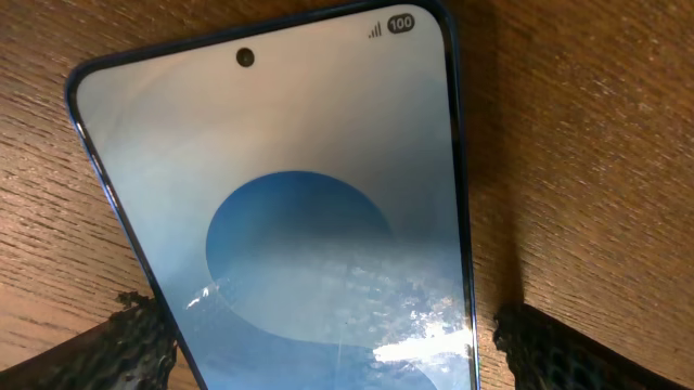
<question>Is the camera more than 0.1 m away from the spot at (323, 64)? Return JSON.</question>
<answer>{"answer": false}</answer>
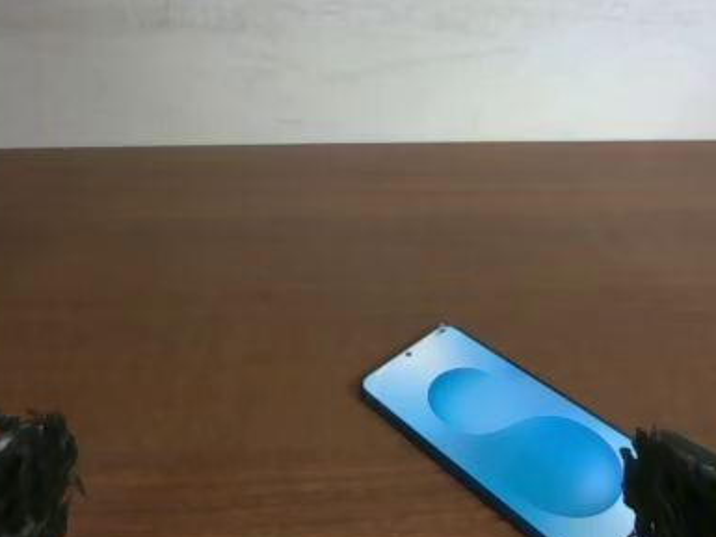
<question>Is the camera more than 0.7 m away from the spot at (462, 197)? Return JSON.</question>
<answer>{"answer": false}</answer>
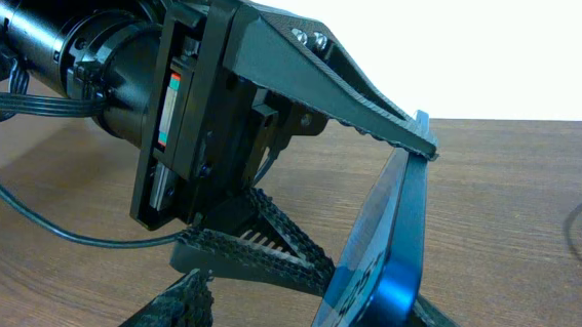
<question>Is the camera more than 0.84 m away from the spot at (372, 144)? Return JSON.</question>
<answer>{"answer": false}</answer>
